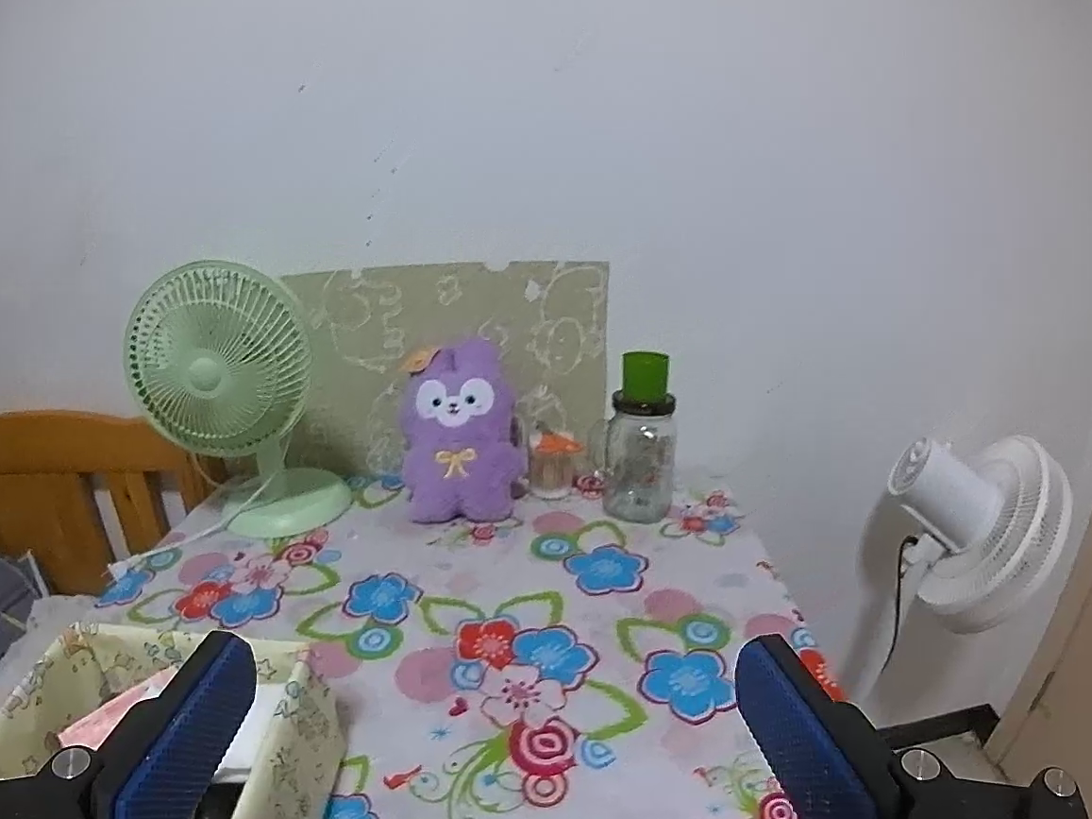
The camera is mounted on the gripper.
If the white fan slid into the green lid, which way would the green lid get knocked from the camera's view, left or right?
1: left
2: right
1: left
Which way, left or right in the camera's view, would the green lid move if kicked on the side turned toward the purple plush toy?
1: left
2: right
2: right
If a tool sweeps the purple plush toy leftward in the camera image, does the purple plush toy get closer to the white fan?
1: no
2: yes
1: no
